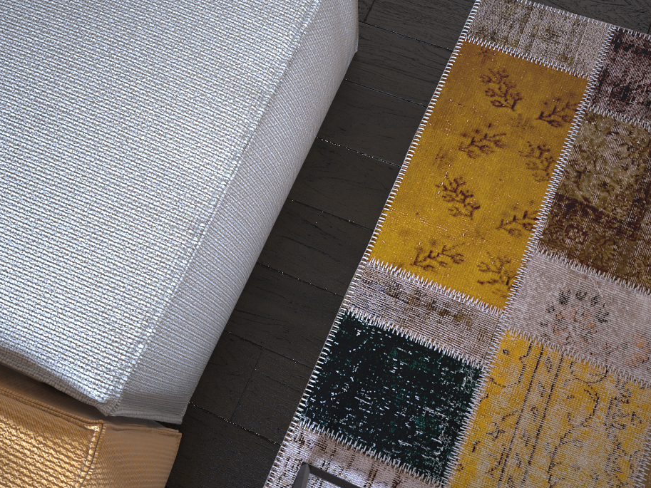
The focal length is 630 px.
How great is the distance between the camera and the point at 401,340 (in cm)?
119

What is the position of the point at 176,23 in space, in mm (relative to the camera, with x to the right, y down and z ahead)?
(-235, -347, 1004)

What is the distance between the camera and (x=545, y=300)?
1.19m

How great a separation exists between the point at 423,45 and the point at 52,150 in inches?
32.5

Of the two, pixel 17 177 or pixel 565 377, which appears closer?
pixel 17 177

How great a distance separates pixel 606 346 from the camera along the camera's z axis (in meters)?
1.15

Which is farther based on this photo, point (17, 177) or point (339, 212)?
point (339, 212)

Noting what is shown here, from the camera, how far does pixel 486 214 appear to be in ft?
4.11

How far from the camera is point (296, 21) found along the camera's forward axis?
1028mm

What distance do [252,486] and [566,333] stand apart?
64 cm

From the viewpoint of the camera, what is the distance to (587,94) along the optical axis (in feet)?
4.33

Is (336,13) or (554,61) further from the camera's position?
(554,61)

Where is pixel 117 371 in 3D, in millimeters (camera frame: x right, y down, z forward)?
(-287, 176, 870)

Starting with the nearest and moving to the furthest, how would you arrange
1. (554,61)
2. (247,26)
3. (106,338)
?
1. (106,338)
2. (247,26)
3. (554,61)

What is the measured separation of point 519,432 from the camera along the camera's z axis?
3.67 ft

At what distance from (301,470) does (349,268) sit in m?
0.40

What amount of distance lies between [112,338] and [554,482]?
2.55 ft

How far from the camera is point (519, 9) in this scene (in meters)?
1.40

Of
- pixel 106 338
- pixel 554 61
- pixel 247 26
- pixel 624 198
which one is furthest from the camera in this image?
pixel 554 61

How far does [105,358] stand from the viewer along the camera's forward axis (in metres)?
0.87

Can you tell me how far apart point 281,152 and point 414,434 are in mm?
556

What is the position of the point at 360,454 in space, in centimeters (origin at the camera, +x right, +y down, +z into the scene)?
(6, 38, 113)

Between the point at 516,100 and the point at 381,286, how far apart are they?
491mm
